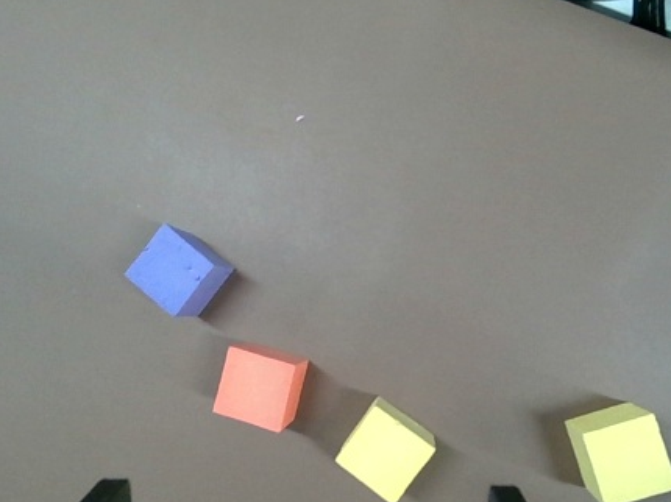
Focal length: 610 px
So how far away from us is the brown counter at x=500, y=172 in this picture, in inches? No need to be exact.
22in
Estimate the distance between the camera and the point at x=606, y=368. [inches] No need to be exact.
21in
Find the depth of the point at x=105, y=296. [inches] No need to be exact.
24in
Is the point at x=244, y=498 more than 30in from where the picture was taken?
no
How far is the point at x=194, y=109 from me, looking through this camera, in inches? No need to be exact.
24in
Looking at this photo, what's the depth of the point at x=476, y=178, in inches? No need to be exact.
22in
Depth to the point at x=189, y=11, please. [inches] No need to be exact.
24in
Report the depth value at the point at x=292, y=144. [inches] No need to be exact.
23in
